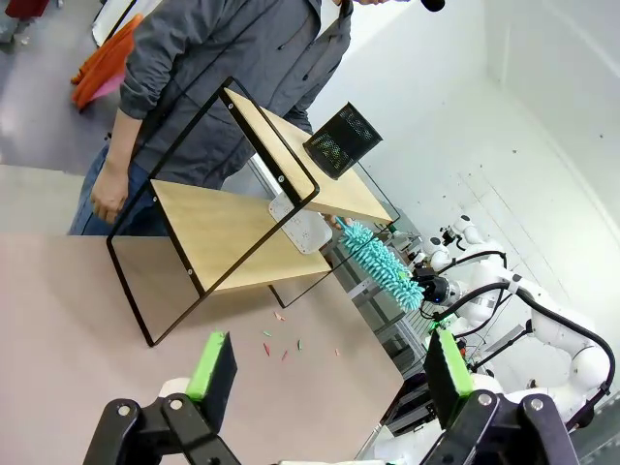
Q1. How far does the camera sit from the point at x=194, y=410? No need to be exact.
A1. 0.1 m

Q2. The shelf at x=224, y=228 — depth? No need to be exact.
A2. 0.6 m

Q3. Could you estimate how far the point at x=102, y=122 is from the camera? No need to be exact.
A3. 2.1 m

Q4. i need the depth for the point at x=162, y=53
No need to be exact.
A4. 0.5 m

Q5. depth of the point at x=588, y=145 relative to the point at x=194, y=264, how much more
No need to be exact.
A5. 1.8 m

Q6. Taking depth into account, what's the distance between the shelf at x=224, y=228 and the point at x=408, y=356? No need to be exact.
A6. 2.3 m

Q7. What distance separates the point at x=408, y=356 from the camera? No need to be exact.
A7. 2.5 m

